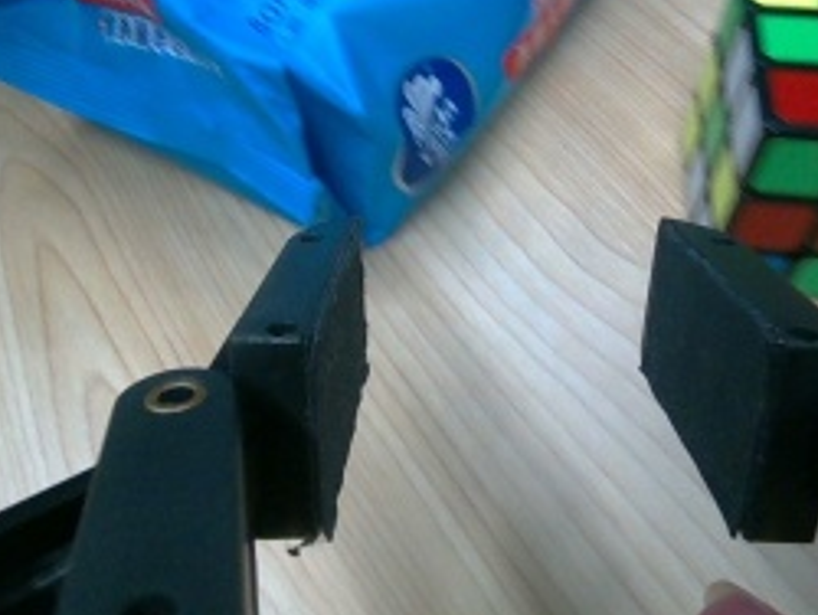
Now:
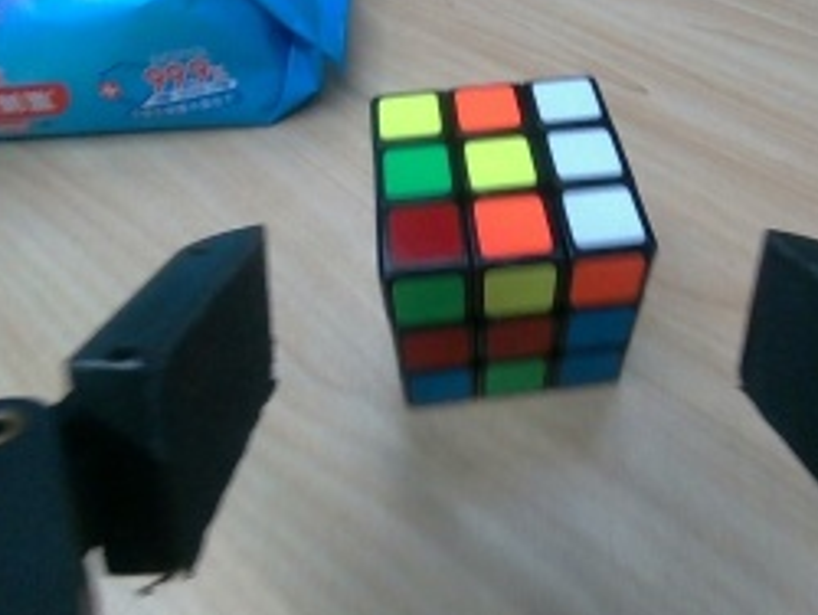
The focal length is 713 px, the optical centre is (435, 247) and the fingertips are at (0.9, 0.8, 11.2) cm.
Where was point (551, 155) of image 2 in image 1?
out of view
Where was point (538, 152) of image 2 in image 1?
out of view
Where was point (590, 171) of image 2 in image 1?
out of view
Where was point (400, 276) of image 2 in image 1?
[778, 135]
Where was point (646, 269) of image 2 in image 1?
out of view
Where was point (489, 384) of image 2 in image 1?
[800, 282]
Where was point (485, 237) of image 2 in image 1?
out of view
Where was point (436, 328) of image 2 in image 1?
[787, 202]
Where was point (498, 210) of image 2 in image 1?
out of view
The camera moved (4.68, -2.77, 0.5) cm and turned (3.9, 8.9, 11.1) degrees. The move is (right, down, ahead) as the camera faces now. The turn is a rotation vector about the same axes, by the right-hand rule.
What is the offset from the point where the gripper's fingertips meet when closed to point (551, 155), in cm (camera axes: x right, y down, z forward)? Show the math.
In image 1: out of view, so can't triangulate
Depth by eye ≈ 15.4 cm
Right of the camera = (x − centre x) × depth ÷ focal length = (551 − 435) × 15.4 ÷ 713 = 2.5 cm
Down from the camera = (y − centre y) × depth ÷ focal length = (155 − 247) × 15.4 ÷ 713 = -2.0 cm
From the fingertips = (right, down, depth) − fingertips = (2.5, -2.0, 15.4) − (0.9, 0.8, 11.2) = (1.6, -2.8, 4.2) cm
Would the fingertips close on that exact spot? no
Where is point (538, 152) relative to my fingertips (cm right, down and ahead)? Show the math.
In image 1: out of view, so can't triangulate
Depth by eye ≈ 15.5 cm
Right of the camera = (x − centre x) × depth ÷ focal length = (538 − 435) × 15.5 ÷ 713 = 2.2 cm
Down from the camera = (y − centre y) × depth ÷ focal length = (152 − 247) × 15.5 ÷ 713 = -2.1 cm
From the fingertips = (right, down, depth) − fingertips = (2.2, -2.1, 15.5) − (0.9, 0.8, 11.2) = (1.3, -2.9, 4.3) cm
Would the fingertips close on that exact spot? no
